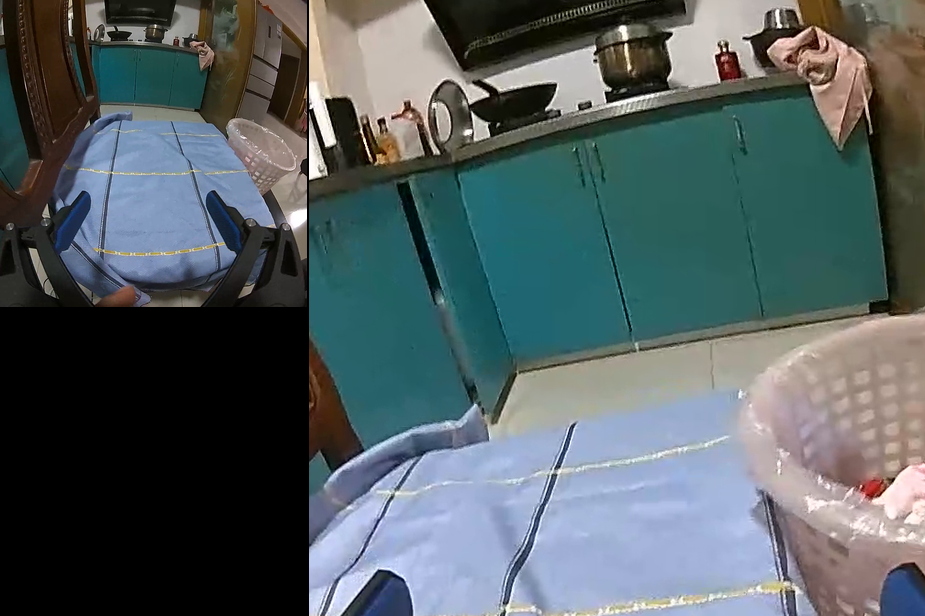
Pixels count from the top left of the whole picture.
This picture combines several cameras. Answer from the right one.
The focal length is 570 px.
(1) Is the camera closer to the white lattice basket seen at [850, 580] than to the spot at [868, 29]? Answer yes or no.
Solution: yes
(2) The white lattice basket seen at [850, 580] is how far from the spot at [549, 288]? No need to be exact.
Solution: About 160 cm apart.
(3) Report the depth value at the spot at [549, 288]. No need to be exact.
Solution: Estimated at 181 cm.
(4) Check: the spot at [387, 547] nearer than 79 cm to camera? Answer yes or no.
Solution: yes
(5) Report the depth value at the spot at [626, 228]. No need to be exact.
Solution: Looks like 172 cm.
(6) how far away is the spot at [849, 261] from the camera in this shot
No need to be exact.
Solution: Roughly 165 cm from the viewpoint.
